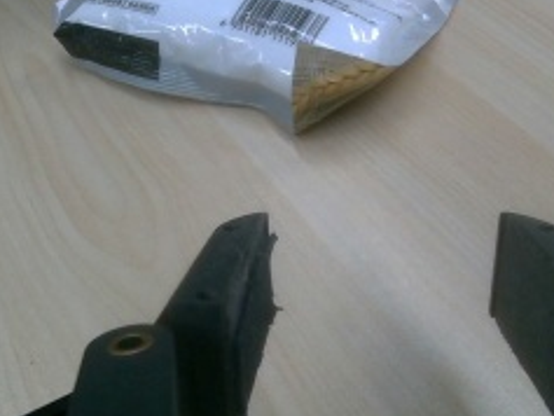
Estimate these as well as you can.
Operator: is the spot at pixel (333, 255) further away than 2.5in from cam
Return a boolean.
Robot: true
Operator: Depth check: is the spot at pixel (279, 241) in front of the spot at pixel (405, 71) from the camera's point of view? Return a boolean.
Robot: true
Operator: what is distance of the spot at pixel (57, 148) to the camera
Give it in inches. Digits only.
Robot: 7.9
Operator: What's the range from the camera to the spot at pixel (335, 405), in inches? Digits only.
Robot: 5.2
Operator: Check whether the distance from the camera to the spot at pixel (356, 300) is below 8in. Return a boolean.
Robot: true
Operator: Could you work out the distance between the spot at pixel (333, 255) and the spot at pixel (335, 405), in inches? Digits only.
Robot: 1.8
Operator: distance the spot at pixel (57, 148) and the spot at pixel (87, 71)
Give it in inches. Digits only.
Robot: 1.6
